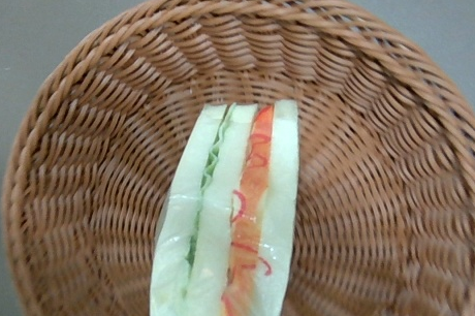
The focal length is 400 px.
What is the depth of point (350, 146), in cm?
24.9
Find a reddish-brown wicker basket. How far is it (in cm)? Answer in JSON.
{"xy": [386, 222], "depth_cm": 25.7}
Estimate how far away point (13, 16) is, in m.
0.27
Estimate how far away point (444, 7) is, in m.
0.24
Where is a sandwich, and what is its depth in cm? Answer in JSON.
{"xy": [226, 262], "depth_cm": 14.5}
